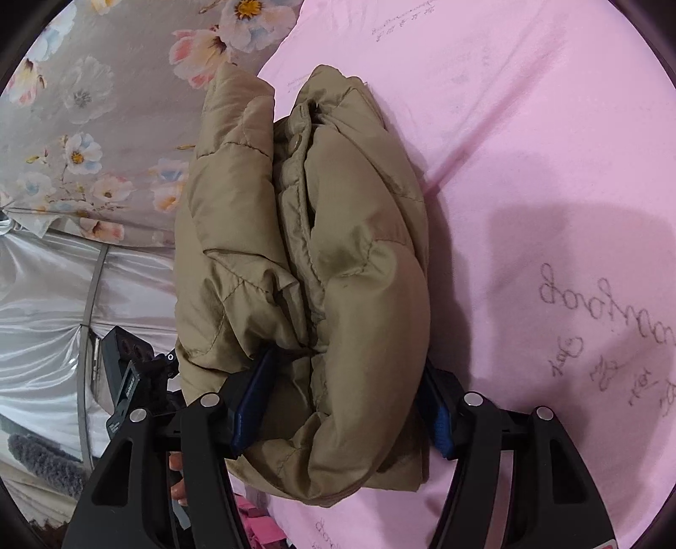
For the log: distance between the spot at [432, 341] and the jacket at [305, 253]?
A: 3.4 centimetres B: 12.8 centimetres C: 6.6 centimetres
C: 6.6 centimetres
What depth does the camera see the spot at [137, 355] at?
A: 42.1 centimetres B: 6.6 centimetres C: 12.2 centimetres D: 22.7 centimetres
D: 22.7 centimetres
Depth of the jacket at [305, 253] from the viewer?
A: 15.5 centimetres B: 6.5 centimetres C: 10.0 centimetres
C: 10.0 centimetres
distance from camera to the spot at [151, 126]?
A: 91.4 centimetres B: 49.8 centimetres
B: 49.8 centimetres
